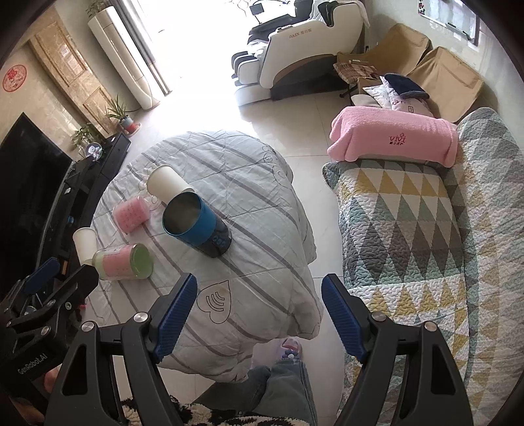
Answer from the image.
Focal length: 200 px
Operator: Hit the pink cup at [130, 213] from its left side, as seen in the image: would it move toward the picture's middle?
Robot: yes
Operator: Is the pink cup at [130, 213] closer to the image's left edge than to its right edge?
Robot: yes
